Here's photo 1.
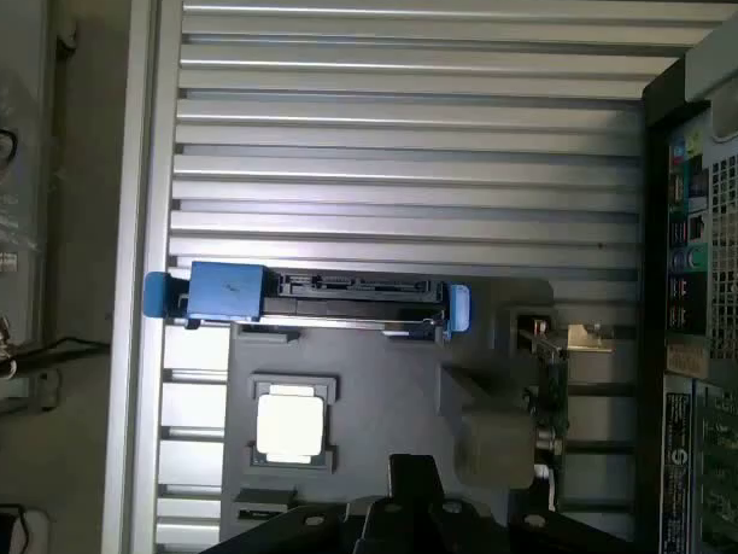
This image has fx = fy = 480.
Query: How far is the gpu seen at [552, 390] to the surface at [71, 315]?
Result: about 1217 mm
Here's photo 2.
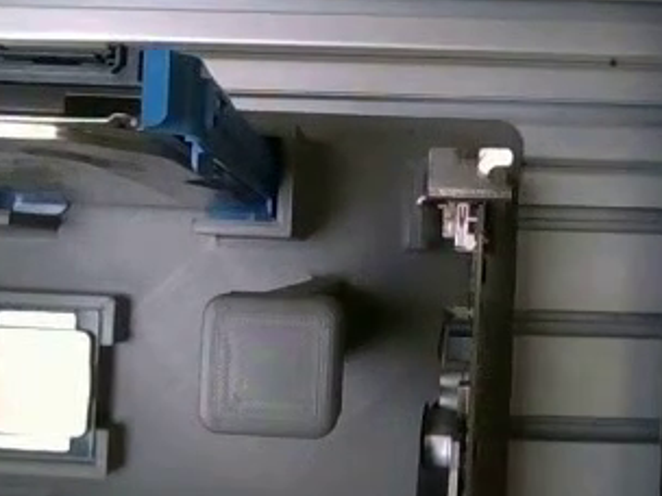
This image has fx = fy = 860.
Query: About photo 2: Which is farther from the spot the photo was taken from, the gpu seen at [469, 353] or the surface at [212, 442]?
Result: the surface at [212, 442]
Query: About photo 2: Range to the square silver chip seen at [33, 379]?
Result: about 308 mm
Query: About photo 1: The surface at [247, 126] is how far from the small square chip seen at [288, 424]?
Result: about 207 mm
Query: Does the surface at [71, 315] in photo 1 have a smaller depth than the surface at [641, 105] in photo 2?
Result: nope
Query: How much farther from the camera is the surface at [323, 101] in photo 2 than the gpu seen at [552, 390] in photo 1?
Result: 74 mm
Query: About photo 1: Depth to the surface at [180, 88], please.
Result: about 343 mm
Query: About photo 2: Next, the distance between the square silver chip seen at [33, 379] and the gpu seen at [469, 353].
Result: about 159 mm
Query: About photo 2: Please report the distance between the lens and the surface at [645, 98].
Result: about 316 mm
